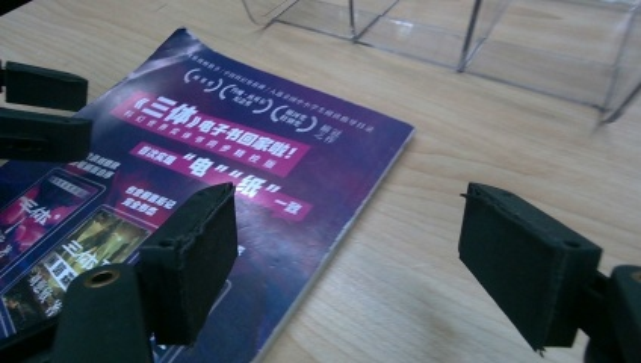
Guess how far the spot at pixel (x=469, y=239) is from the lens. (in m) About 0.087 m
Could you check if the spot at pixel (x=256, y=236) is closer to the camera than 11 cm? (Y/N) N
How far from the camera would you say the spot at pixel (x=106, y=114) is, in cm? About 20.7 cm
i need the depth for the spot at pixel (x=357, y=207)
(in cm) About 15.1 cm
